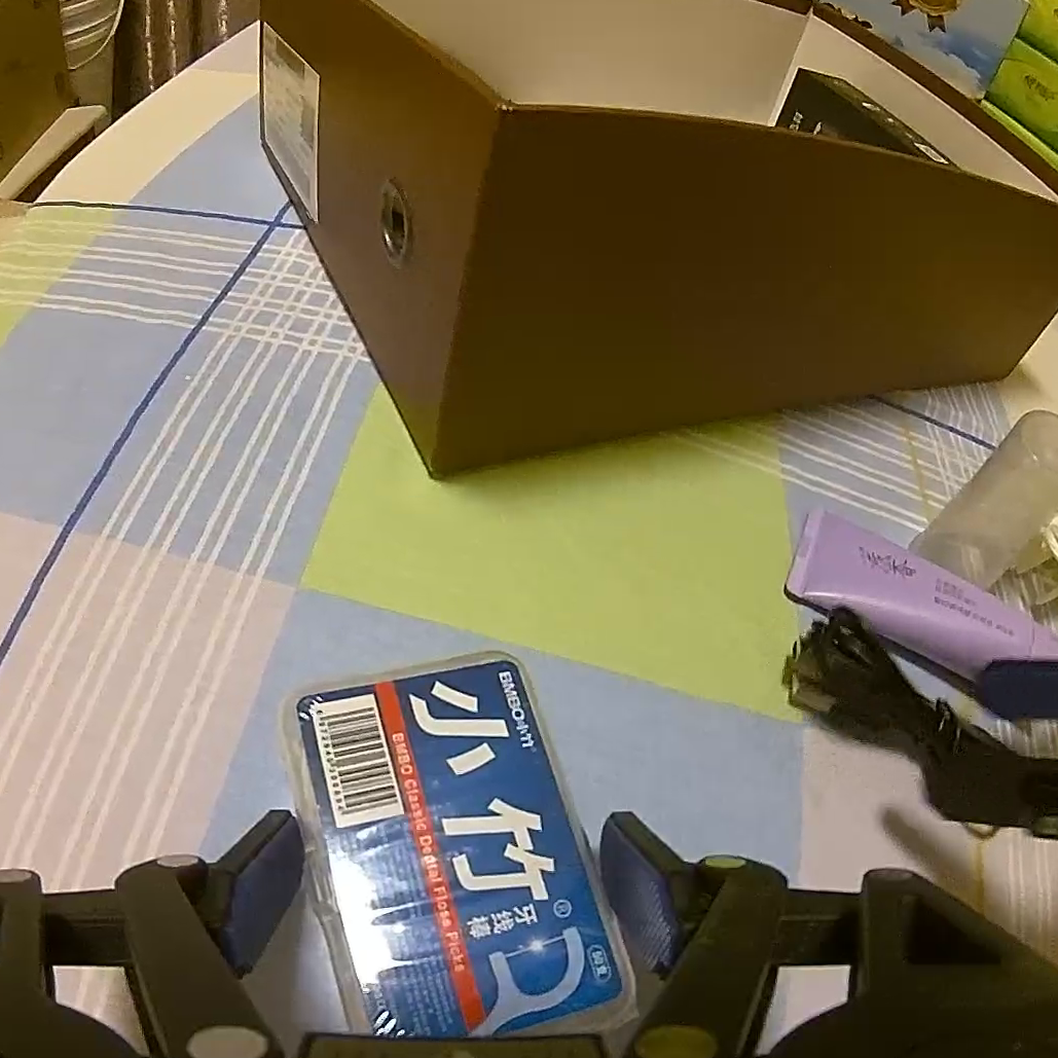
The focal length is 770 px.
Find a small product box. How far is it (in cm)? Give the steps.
Position in the image: (465, 918)
Edges: (315, 899), (578, 826)
Apparent size = sqrt((578 - 315)**2 + (899 - 826)**2) = 273 px
Physical size ~ 5.0 cm
Distance from the camera = focal length * physical size / apparent size = 770 * 5.0 / 273 = 14.1 cm
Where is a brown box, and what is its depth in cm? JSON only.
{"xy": [568, 230], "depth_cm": 15.7}
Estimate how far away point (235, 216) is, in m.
0.285
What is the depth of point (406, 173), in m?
0.171
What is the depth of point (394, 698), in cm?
14.7
